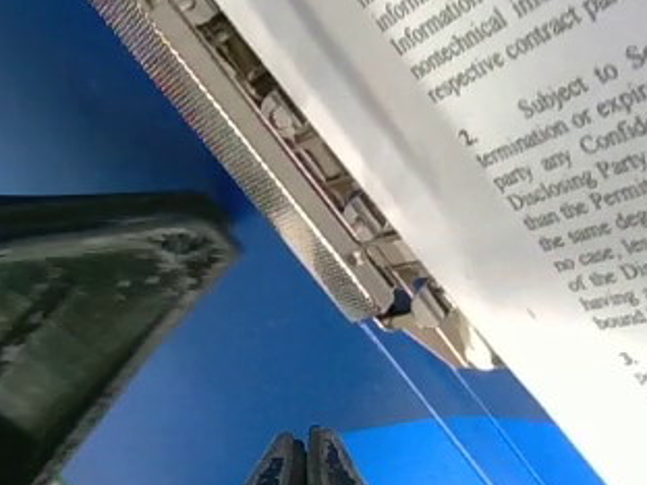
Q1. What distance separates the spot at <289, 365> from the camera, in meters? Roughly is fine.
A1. 0.22 meters

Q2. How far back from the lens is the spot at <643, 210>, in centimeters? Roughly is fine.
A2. 11 centimeters

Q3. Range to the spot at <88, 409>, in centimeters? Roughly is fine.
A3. 17 centimeters

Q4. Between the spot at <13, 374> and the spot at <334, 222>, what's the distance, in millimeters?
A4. 76 millimeters

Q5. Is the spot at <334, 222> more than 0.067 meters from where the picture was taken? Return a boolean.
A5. true

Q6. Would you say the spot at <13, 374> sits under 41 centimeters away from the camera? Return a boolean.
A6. true

